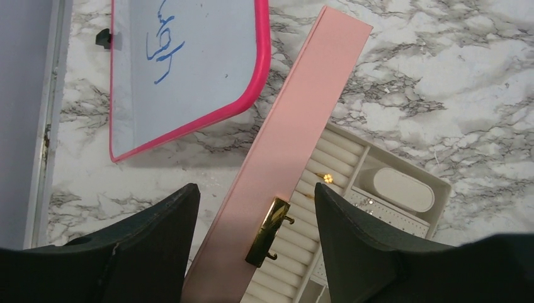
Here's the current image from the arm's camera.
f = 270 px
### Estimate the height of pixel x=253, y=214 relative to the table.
Roughly 246 mm

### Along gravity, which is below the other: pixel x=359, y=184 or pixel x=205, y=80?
Pixel x=359, y=184

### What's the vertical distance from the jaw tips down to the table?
Roughly 225 mm

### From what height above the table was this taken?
Roughly 376 mm

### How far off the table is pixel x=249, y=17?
Roughly 252 mm

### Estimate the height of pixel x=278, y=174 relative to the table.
Roughly 247 mm

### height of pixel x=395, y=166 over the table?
Roughly 78 mm

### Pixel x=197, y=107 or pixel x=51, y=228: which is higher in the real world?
Pixel x=197, y=107

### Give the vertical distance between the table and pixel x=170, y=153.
Roughly 0 mm

